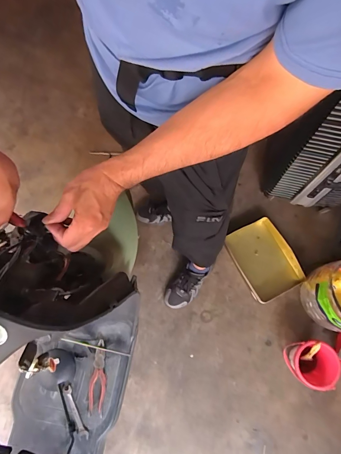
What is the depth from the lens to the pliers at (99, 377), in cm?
83.4
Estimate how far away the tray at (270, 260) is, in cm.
119.7
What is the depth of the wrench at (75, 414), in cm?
80.1
